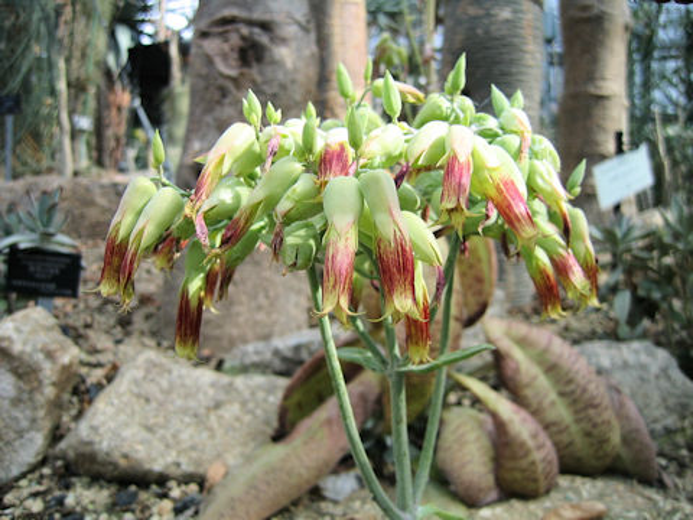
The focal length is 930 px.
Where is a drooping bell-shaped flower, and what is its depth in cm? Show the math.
Pixel: (390, 244)
Edge pixels: (376, 171), (404, 314)
Span in the image = sqrt((404 - 376)**2 + (314 - 171)**2) = 146 px
True span ~ 4.5 cm
Depth = focal length * true span / span in the image = 930 * 4.5 / 146 = 28.7 cm
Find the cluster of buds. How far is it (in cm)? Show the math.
Pixel: (360, 204)
Edge pixels: (113, 226), (576, 187)
Span in the image = sqrt((576 - 113)**2 + (226 - 187)**2) = 465 px
True span ~ 15.7 cm
Depth = focal length * true span / span in the image = 930 * 15.7 / 465 = 31.4 cm
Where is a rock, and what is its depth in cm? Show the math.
Pixel: (172, 421)
Edge pixels: (59, 444), (279, 397)
Span in the image = sqrt((279 - 59)**2 + (444 - 397)**2) = 225 px
True span ~ 13.2 cm
Depth = focal length * true span / span in the image = 930 * 13.2 / 225 = 54.6 cm
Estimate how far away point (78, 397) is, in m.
0.601
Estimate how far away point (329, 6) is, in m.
0.722
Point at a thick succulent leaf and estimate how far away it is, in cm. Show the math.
Pixel: (558, 393)
Edge pixels: (495, 318), (609, 462)
Span in the image = sqrt((609 - 495)**2 + (462 - 318)**2) = 184 px
True span ~ 10.1 cm
Depth = focal length * true span / span in the image = 930 * 10.1 / 184 = 51.0 cm
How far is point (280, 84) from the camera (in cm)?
70.0
